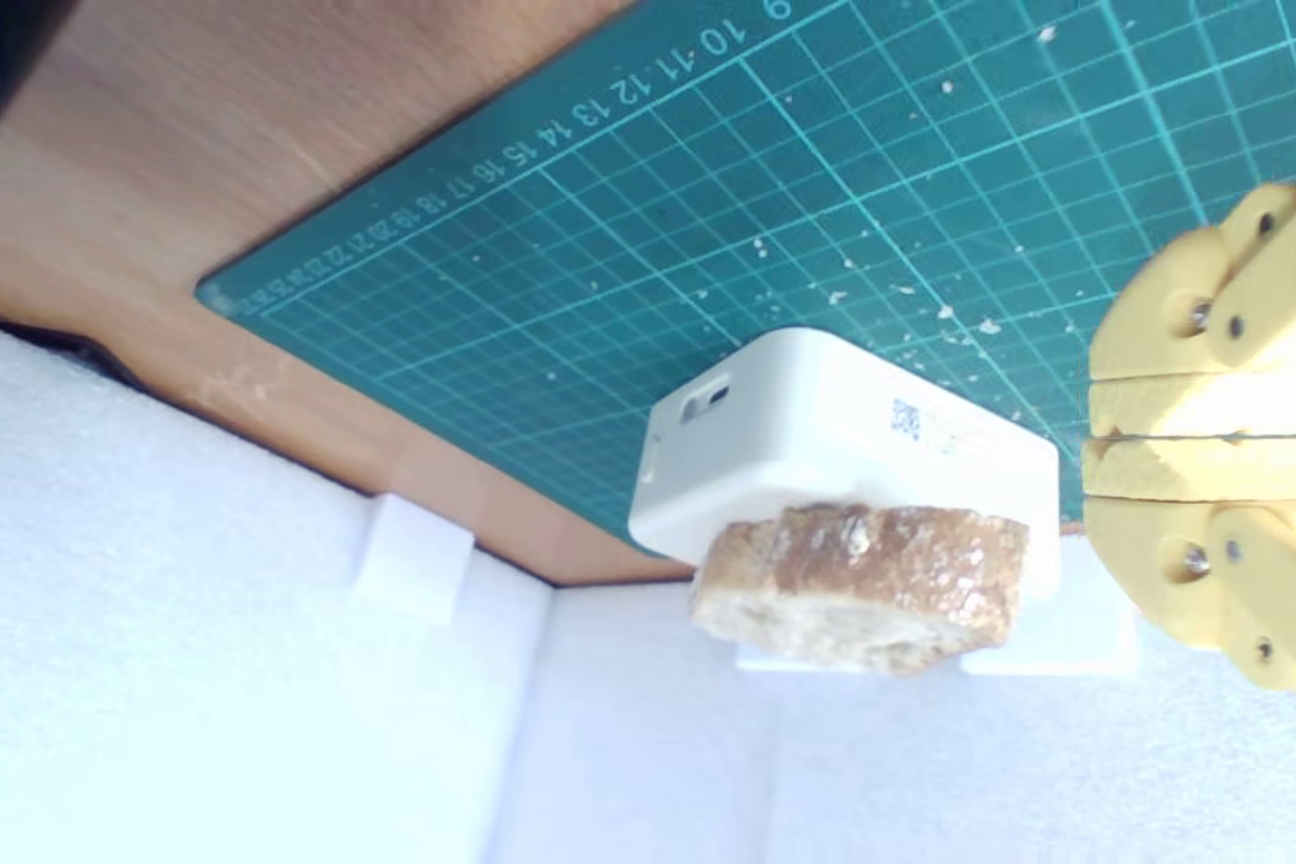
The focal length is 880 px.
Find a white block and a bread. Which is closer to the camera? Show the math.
White block: at (419, 547), depth: about 60.5 cm
Bread: at (856, 586), depth: about 27.0 cm
Comparison: 27.0 < 60.5
Answer: bread
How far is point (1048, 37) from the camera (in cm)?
20.0
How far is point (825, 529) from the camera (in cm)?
28.9
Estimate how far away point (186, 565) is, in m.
0.507
